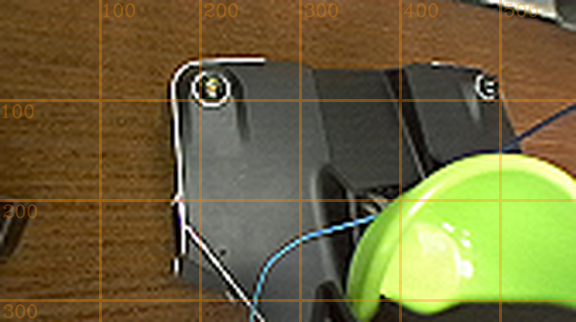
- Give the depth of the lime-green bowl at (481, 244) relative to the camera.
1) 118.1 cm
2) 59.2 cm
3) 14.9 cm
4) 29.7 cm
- 3) 14.9 cm
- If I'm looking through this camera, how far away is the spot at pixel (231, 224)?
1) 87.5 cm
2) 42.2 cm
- 2) 42.2 cm
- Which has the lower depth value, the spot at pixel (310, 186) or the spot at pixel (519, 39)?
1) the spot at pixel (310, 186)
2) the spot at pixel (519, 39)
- 1) the spot at pixel (310, 186)
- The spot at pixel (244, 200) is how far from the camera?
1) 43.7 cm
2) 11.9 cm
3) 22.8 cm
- 1) 43.7 cm
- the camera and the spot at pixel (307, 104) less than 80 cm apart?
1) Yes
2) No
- 1) Yes
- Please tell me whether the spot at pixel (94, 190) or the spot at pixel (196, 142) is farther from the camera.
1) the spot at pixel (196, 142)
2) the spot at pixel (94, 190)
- 2) the spot at pixel (94, 190)
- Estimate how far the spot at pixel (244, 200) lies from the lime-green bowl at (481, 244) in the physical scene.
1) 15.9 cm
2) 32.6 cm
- 2) 32.6 cm
